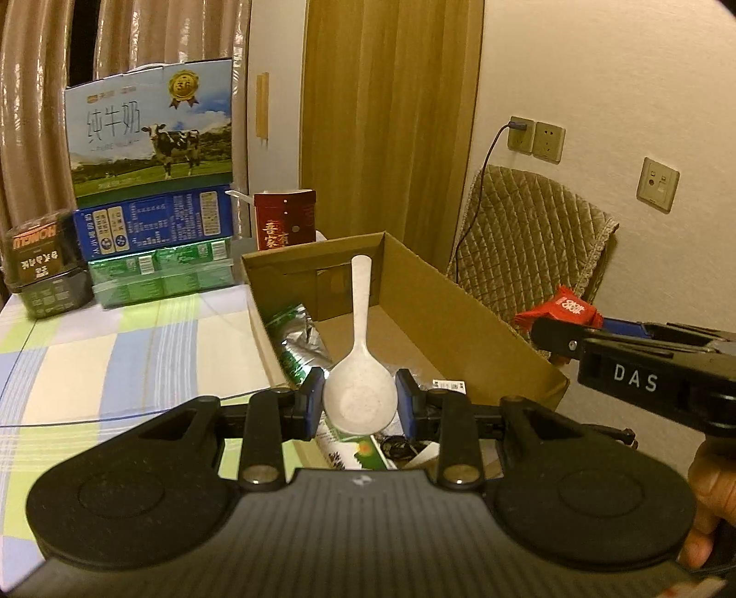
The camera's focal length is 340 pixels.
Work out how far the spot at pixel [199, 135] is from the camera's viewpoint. Maybe 42.0 cm.
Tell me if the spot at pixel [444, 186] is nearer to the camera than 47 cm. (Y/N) N
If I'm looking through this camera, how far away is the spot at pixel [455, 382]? 37.9 cm.
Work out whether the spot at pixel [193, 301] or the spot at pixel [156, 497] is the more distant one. I think the spot at pixel [193, 301].
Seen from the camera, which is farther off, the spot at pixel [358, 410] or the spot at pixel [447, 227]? My answer is the spot at pixel [447, 227].
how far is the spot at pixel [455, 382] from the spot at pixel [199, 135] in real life Looks like 47.9 cm.
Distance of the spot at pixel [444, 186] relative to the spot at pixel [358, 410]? Around 88.6 cm.
